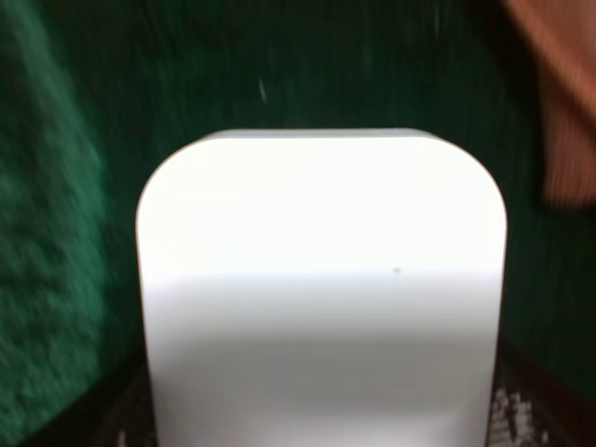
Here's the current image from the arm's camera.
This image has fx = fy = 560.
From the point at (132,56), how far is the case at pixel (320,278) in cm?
9.9 cm
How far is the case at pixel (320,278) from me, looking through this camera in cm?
9.4 cm
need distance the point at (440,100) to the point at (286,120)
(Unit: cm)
4.7 cm
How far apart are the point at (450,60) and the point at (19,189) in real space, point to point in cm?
13.2 cm
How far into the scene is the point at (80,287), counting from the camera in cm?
17.6 cm
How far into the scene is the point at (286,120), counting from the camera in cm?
16.7 cm
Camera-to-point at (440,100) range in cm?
16.9 cm
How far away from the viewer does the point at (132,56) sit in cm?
15.8 cm
